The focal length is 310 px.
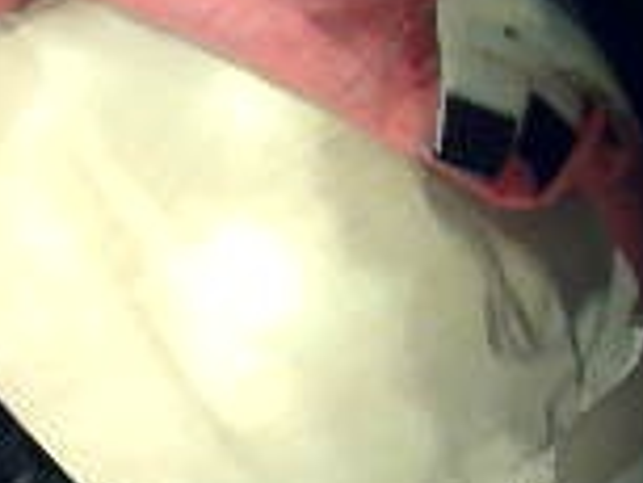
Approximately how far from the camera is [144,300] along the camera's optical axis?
12.0 centimetres

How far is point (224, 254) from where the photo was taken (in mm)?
117

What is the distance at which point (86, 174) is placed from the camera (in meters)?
0.106

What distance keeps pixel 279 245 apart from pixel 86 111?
9.0 cm

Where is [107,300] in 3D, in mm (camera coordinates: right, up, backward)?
(-94, -24, -120)

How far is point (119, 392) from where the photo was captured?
0.439 feet

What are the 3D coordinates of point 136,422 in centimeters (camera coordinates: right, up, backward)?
(-9.5, -10.3, -13.9)

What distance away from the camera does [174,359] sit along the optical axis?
128mm

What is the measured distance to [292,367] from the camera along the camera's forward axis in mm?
130

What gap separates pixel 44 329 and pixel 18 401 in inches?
3.97

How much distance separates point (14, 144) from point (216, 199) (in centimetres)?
10.0

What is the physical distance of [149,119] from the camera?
10.4 centimetres

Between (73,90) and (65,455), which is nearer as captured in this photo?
(73,90)

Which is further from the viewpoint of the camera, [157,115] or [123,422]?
[123,422]

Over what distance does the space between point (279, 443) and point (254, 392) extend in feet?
0.109

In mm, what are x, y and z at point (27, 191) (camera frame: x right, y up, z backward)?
(-125, 34, -104)

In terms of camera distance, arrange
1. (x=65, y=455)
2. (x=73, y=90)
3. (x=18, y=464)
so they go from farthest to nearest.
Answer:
(x=18, y=464) → (x=65, y=455) → (x=73, y=90)

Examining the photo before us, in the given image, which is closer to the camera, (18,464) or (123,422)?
(123,422)

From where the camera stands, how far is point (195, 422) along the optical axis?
138 millimetres

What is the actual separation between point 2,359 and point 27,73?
0.195m

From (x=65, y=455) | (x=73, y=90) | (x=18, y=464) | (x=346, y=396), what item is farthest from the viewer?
(x=18, y=464)

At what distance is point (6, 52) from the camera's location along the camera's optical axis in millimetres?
88

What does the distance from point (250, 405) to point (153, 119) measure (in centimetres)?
12.7
